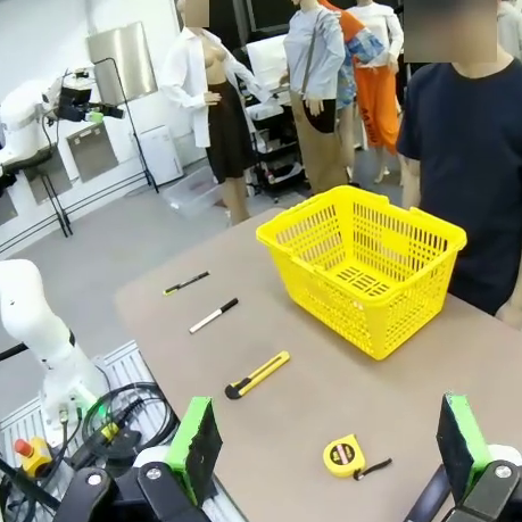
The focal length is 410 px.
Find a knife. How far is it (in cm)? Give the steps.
Position in the image: (257, 374)
Edges: (226, 396), (289, 357)
Apparent size = sqrt((289 - 226)^2 + (396 - 357)^2) = 74 px
True size: about 14.2 cm
Depth = focal length * true size / apparent size = 410 * 14.2 / 74 = 78.7 cm
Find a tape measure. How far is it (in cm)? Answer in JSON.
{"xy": [344, 455], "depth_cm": 59.4}
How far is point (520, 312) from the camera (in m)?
0.96
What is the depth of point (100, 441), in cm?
81.0
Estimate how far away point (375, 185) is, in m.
3.38
